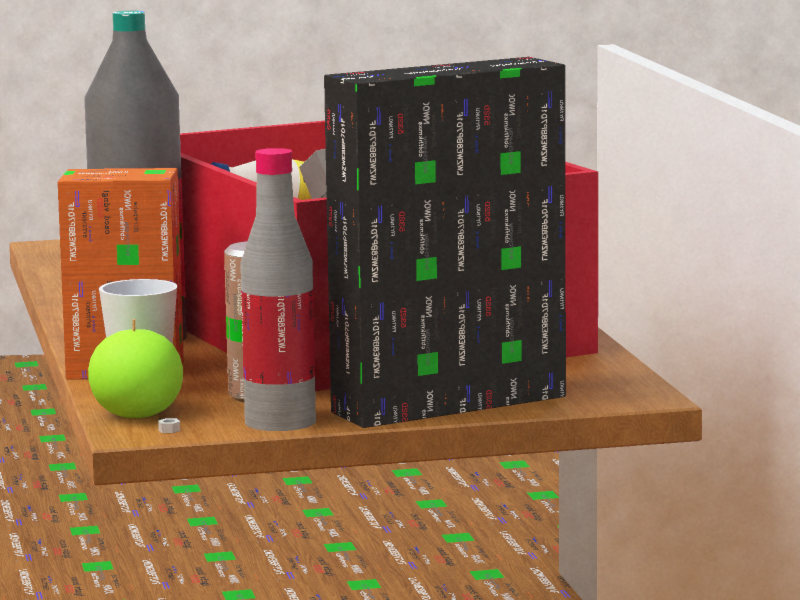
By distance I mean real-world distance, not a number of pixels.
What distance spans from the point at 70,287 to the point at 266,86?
9.232 ft

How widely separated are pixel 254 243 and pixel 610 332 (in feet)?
3.326

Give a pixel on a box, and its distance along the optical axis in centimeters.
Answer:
(114, 247), 247.1 centimeters

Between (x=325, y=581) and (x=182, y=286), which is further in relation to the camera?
(x=325, y=581)

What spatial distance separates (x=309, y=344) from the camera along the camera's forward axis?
231.9 cm

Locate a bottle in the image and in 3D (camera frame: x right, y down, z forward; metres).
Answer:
(277,306), at (-0.101, 0.005, 2.295)

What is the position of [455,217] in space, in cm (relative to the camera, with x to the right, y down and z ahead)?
(4.6, -6.9, 232.7)

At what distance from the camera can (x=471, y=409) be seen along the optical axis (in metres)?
2.370

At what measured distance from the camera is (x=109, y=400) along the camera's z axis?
2.339 meters

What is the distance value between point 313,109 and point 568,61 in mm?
492

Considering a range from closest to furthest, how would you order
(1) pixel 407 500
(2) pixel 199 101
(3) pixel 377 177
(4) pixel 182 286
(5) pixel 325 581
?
(3) pixel 377 177 → (4) pixel 182 286 → (5) pixel 325 581 → (1) pixel 407 500 → (2) pixel 199 101

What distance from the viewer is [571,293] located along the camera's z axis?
8.341ft

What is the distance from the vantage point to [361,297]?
2.299 metres

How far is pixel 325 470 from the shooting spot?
14.937 feet

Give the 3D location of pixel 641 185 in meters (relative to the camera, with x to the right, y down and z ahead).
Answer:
(0.267, -0.127, 3.083)

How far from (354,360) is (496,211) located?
17.4cm

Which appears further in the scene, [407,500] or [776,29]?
[776,29]

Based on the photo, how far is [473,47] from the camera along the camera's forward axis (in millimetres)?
5266

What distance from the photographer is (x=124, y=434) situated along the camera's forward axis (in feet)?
7.598
